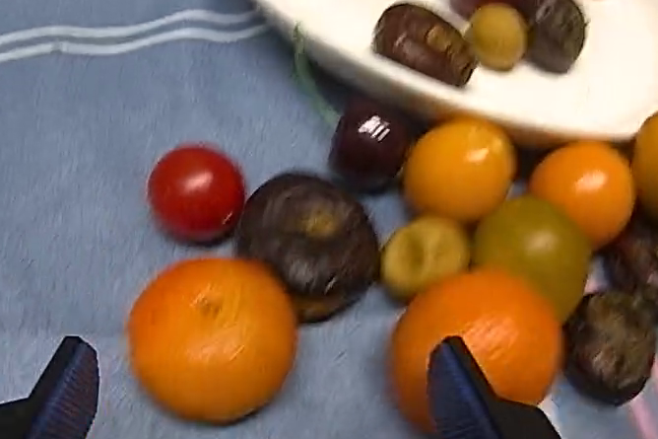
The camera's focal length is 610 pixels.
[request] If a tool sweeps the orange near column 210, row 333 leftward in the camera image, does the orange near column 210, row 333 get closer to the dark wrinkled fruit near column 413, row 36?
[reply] no
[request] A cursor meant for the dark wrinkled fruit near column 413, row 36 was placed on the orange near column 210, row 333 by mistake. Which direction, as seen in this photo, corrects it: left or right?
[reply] right
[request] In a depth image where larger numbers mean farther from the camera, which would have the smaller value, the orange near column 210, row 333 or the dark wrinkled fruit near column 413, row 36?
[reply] the orange
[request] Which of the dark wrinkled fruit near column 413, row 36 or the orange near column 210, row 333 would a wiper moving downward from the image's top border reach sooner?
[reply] the dark wrinkled fruit
